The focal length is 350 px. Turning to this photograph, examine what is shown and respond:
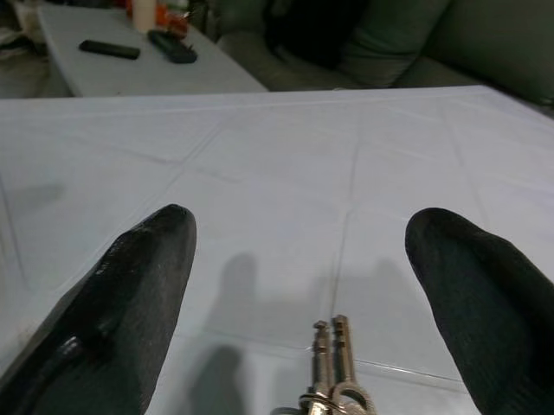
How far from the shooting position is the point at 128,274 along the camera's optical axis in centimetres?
6.4

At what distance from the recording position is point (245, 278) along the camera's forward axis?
176 mm

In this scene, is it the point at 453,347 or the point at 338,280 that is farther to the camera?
the point at 338,280

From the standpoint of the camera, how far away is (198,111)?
0.298m

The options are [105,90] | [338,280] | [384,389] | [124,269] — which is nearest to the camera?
[124,269]

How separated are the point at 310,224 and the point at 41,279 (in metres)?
0.142

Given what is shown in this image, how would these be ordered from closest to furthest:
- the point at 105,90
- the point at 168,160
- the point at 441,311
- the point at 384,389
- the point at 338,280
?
the point at 441,311
the point at 384,389
the point at 338,280
the point at 168,160
the point at 105,90

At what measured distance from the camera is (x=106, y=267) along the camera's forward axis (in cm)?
6.6

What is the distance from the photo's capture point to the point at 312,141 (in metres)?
0.307

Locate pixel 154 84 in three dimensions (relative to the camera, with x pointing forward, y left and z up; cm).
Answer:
(89.7, 31.8, 30.9)

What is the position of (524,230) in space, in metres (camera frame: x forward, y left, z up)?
(0.278, -0.196, -0.021)

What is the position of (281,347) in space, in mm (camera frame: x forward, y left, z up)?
(153, -2, -62)

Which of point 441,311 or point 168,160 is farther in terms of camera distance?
point 168,160

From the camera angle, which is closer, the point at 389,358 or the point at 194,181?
the point at 389,358

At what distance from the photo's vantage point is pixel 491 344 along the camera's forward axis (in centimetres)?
6.7

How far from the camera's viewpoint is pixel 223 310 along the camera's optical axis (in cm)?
16.0

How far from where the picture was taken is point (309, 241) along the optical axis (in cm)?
20.8

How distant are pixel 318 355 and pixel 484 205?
0.219m

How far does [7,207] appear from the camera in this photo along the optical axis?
174 millimetres

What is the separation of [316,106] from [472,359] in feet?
1.062

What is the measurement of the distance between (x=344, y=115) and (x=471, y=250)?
31.2cm

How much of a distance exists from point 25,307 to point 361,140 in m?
0.283

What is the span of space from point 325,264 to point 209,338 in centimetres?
7.7
